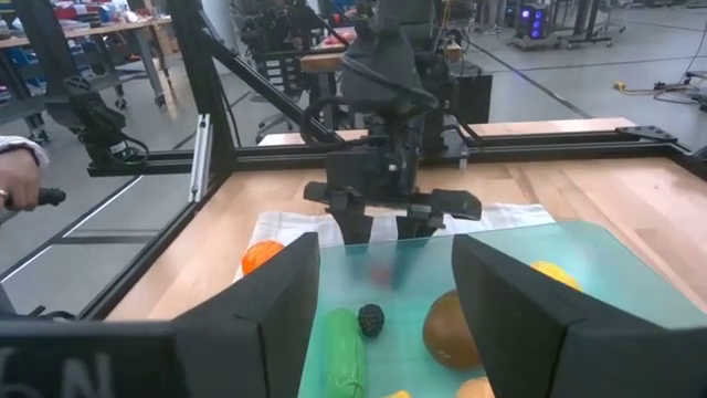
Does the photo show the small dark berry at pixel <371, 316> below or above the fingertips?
Below.
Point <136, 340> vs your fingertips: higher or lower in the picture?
Lower.
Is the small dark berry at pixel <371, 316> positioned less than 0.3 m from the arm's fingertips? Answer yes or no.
Yes.
